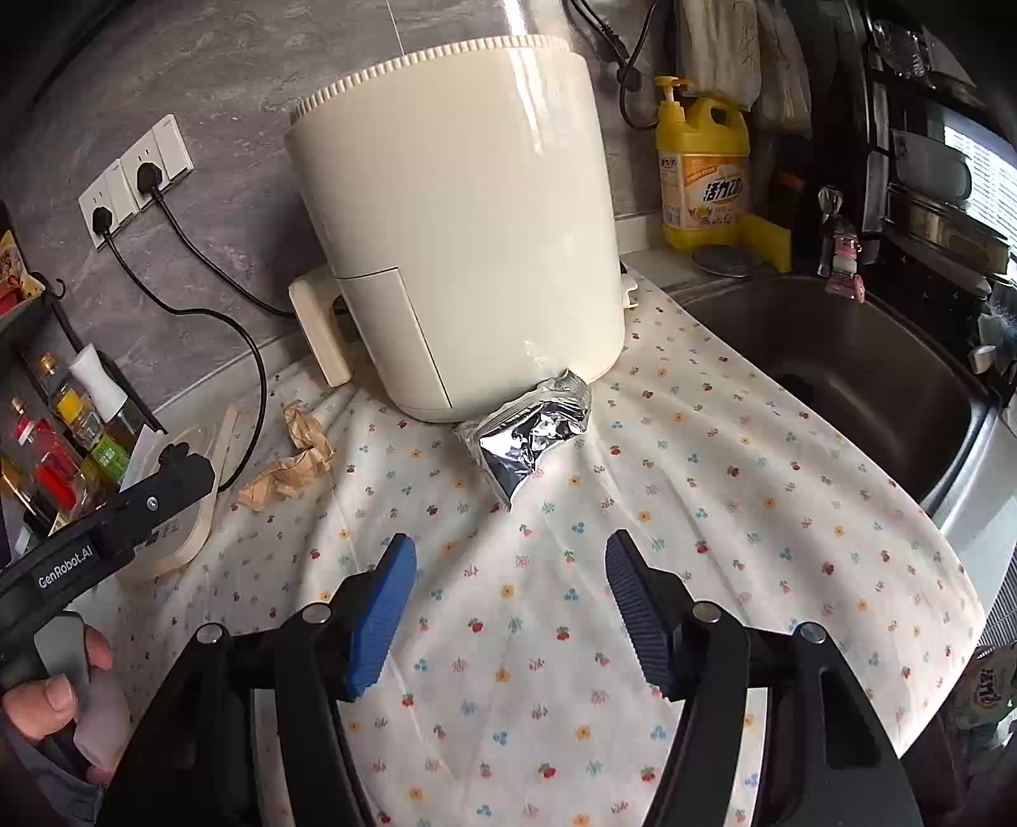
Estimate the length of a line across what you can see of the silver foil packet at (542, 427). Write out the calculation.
True size: about 8.1 cm
Edges: (480, 468), (591, 396)
Apparent size = sqrt((591 - 480)^2 + (468 - 396)^2) = 132 px
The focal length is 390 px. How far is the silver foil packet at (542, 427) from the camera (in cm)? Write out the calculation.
Distance from the camera = focal length * true size / apparent size = 390 * 8.1 / 132 = 23.9 cm
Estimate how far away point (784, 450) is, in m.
0.21
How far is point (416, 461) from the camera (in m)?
0.28
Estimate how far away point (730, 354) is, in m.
0.29
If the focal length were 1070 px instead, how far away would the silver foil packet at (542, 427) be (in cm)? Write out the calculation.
Distance from the camera = focal length * true size / apparent size = 1070 * 8.1 / 132 = 65.7 cm
